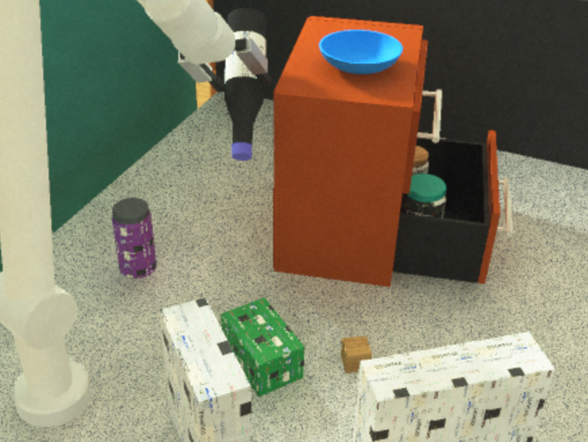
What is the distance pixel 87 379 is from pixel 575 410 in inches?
27.62

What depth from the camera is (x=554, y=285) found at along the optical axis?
1.317 metres

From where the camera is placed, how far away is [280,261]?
4.321 ft

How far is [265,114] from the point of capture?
1.795m

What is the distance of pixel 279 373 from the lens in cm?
109.9

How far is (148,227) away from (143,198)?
0.855 feet

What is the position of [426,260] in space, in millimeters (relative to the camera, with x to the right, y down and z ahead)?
(224, 66, 1287)

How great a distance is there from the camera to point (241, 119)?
1114 mm

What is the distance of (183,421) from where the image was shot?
97.9 centimetres

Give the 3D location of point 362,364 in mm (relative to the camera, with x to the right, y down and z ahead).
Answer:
(70, 145, 769)

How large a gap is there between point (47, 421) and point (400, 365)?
539 mm

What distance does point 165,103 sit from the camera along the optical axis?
1829mm

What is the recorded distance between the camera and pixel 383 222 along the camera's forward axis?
122.9 centimetres

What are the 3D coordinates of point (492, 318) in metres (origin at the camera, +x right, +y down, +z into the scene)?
(0.326, 0.160, 1.248)

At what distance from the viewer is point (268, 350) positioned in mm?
1087
